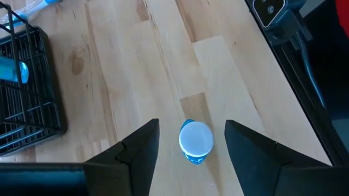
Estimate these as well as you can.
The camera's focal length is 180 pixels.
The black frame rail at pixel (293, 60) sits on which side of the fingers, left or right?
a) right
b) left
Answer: a
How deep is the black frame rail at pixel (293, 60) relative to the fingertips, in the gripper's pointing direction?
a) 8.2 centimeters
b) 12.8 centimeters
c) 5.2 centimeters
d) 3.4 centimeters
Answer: b
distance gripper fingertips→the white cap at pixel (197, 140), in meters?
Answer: 0.009 meters.
